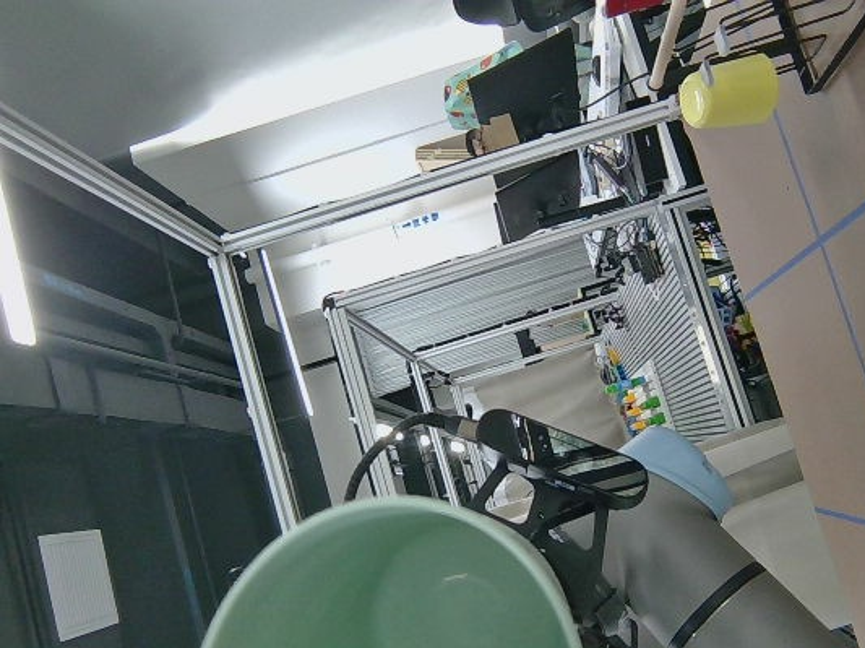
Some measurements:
> With the least rotation, the arm should get the yellow cup at (740, 96) off the edge of the image. Should the camera yaw left or right?
Left.
> If the green cup at (395, 642) started tipping sideways toward the yellow cup at (740, 96), which side of the green cup at (395, 642), left or right as the camera sees it, would need a brace?
Right.
> Would the yellow cup at (740, 96) need a longer hook than the green cup at (395, 642) to pull it in to the camera?
Yes.
> If a point cloud filter discards everything beyond a cutoff distance, which of the green cup at (395, 642) or the yellow cup at (740, 96) could survive while the other is cut?
The green cup.
